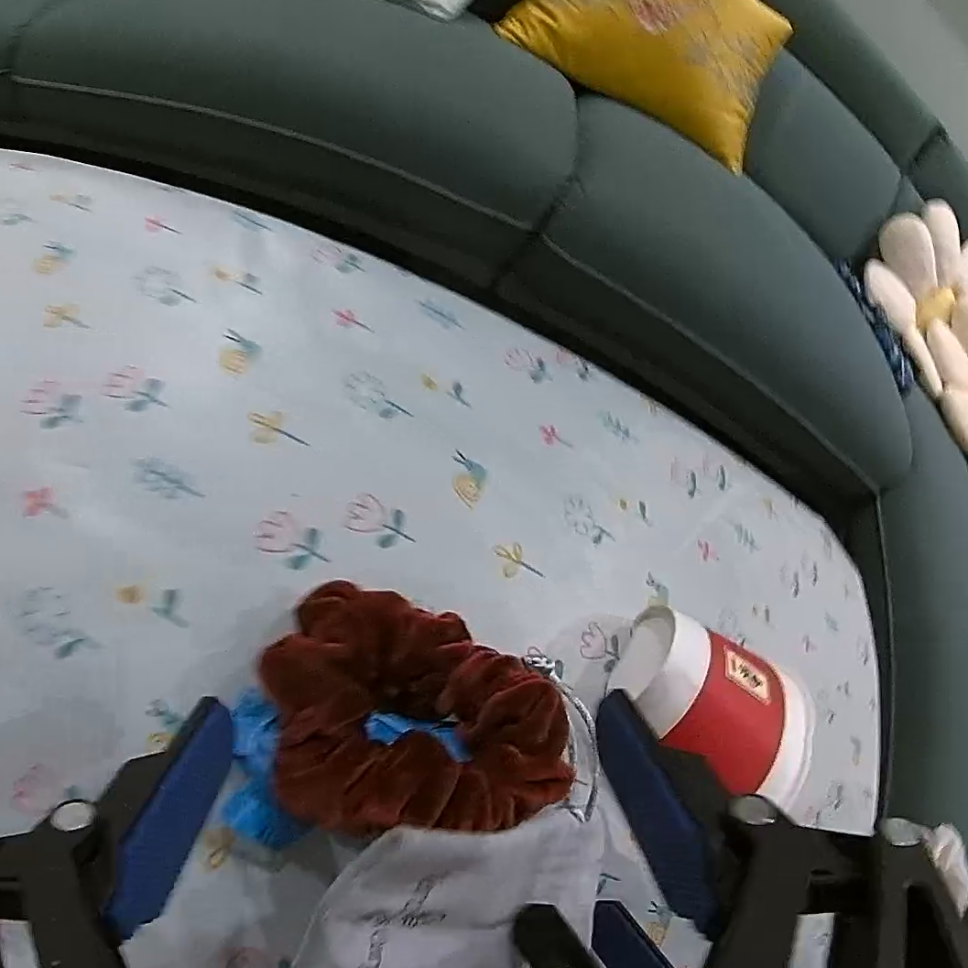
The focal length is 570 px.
<question>Can I get the width of the dark red velvet scrunchie located at (x=418, y=712)?</question>
<answer>8 cm.</answer>
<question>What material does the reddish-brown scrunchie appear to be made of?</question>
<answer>Velvet fabric</answer>
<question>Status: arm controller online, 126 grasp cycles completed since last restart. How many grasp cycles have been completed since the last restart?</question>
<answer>The controller has completed 126 grasp cycles since the last restart.</answer>
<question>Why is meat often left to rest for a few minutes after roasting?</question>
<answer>Resting helps the meat hold on to its juices when it is cut.</answer>
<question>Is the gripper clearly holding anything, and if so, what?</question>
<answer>Nothing clearly held</answer>
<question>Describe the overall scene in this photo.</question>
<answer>A gripper reaches over a table covered with a pale cloth printed with small flowers and snails. On the cloth are a reddish-brown scrunchie, a crumpled blue item, a white cloth item and a red and white cup lying on its side. A curved green sofa with a yellow cushion and a flower-shaped plush runs behind the table.</answer>
<question>Depth to the blue crumpled scrap located at (x=254, y=776), please.</question>
<answer>14 cm.</answer>
